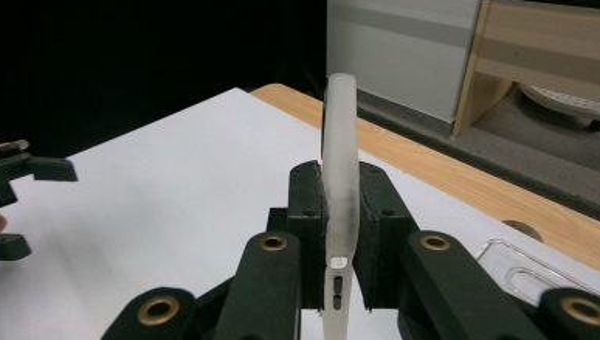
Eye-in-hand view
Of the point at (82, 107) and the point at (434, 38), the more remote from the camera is the point at (434, 38).
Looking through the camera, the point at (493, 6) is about 117.2 cm away.
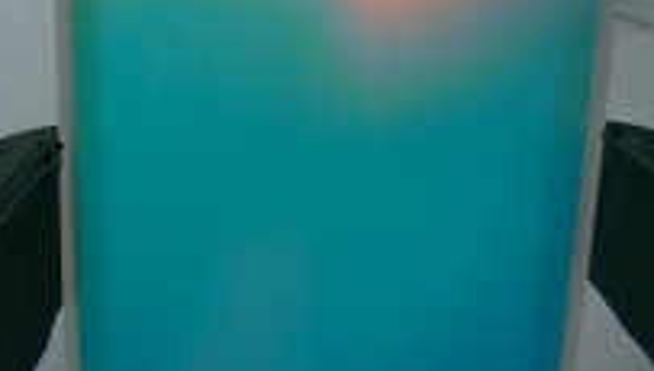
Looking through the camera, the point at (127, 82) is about 8.1 cm away.
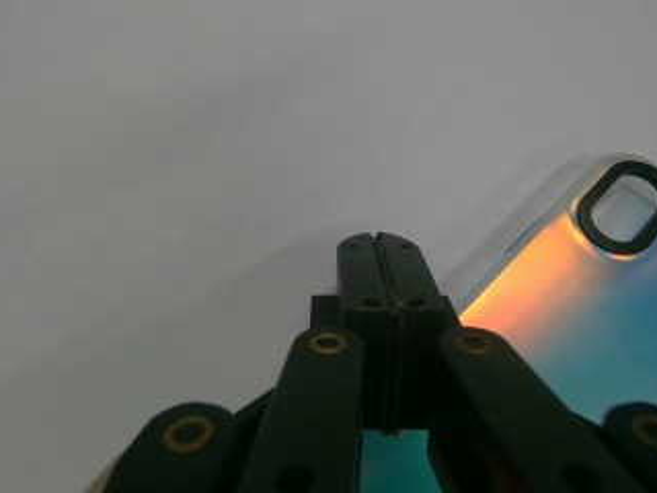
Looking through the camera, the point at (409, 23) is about 15.3 cm away.
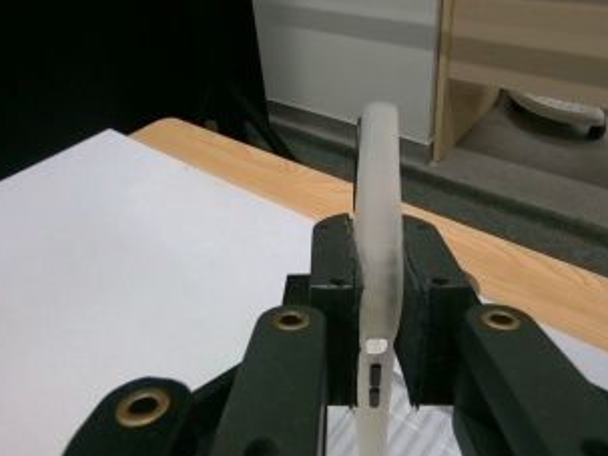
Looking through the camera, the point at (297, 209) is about 50.6 cm away.
